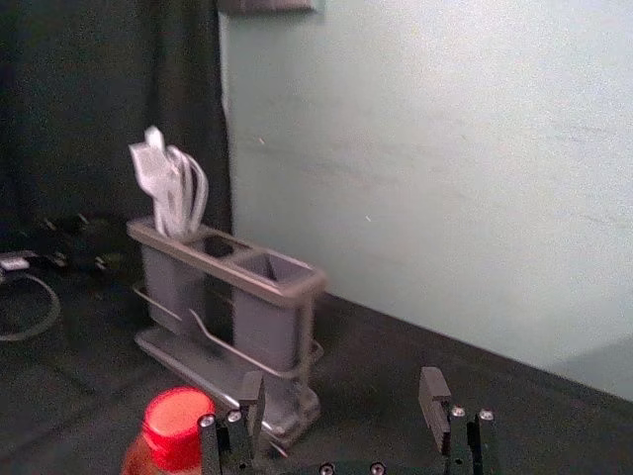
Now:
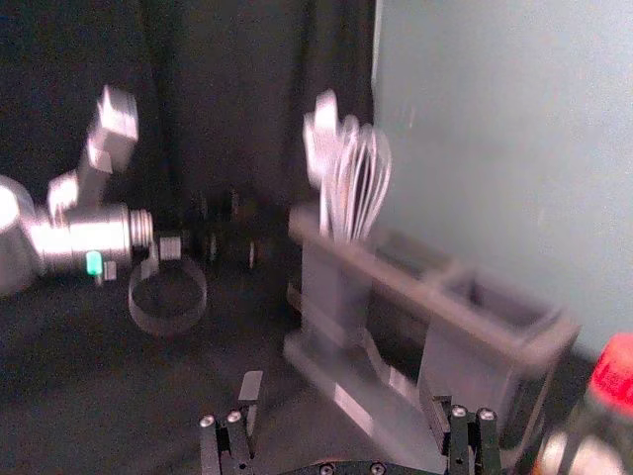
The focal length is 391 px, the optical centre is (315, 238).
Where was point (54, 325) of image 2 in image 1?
out of view
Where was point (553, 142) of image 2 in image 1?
[370, 152]
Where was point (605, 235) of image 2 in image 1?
[413, 223]
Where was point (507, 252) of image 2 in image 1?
[350, 245]
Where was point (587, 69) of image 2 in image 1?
[384, 97]
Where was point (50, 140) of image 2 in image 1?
out of view
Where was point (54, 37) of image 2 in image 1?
out of view
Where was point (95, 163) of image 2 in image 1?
out of view
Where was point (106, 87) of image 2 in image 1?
out of view
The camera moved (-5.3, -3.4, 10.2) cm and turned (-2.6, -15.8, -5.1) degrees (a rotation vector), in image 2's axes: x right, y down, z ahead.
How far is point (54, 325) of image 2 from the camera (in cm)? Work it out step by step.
In image 1: out of view, so can't triangulate
Depth by eye ≈ 47.1 cm
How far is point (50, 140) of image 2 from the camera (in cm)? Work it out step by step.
In image 1: out of view, so can't triangulate
Depth by eye ≈ 70.3 cm
